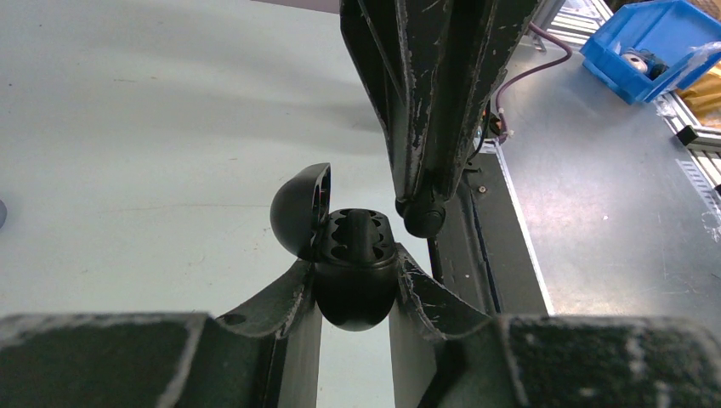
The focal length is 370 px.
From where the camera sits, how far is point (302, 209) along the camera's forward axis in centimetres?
10.4

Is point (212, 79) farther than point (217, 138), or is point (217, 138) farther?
point (212, 79)

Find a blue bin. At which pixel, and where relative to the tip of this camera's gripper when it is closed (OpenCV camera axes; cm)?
[655, 42], offset (61.9, -36.1, 61.7)

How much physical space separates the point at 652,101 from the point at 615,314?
51.0cm

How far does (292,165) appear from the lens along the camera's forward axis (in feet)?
1.48

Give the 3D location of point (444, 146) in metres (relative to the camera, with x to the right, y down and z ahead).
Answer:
(0.027, -0.019, 0.122)

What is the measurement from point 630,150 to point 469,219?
361 mm

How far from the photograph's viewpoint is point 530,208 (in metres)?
0.48

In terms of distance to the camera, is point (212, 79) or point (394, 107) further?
point (212, 79)

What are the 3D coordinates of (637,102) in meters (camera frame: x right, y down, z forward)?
(0.521, -0.194, 0.689)

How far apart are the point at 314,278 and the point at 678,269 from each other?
1.866ft

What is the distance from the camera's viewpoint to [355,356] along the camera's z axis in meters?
0.33

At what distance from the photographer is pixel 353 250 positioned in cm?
11.1

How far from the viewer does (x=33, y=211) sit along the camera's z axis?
35.8 cm

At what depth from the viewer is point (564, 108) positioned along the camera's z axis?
634 millimetres

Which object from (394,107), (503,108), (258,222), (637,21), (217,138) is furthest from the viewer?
(637,21)

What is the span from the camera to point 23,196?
36.4 cm

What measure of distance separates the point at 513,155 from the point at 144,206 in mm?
483

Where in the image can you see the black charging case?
[356, 293]

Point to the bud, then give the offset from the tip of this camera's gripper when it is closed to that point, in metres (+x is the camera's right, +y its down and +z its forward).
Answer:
(423, 218), offset (0.023, -0.014, -0.017)
